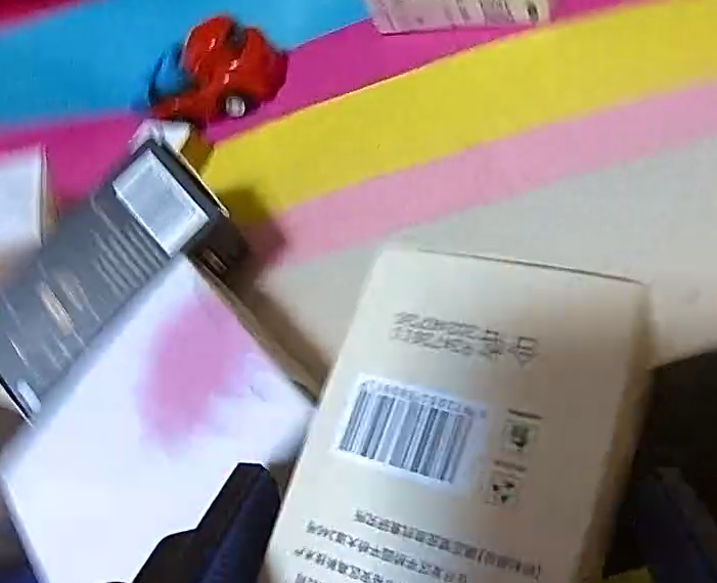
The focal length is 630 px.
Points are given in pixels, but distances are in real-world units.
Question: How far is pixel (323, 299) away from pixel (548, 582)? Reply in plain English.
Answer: They're about 10 centimetres apart.

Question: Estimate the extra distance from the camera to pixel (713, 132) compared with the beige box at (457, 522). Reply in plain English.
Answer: About 5 centimetres.

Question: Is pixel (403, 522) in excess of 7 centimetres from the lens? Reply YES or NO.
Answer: YES

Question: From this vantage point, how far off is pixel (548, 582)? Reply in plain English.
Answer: 8 centimetres.

